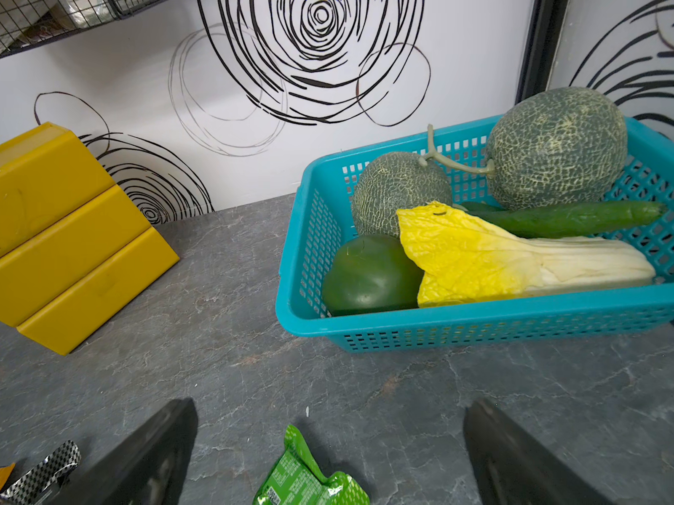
So how far away from us is pixel (268, 457) in this picture (cm)? Just the number.

26.2

Quick check: how far is pixel (22, 57) from pixel (268, 457) (cm)? Just the number.

66.5

How far away does pixel (661, 224) sit from the point where this was shot (cm)? Just the number.

25.3

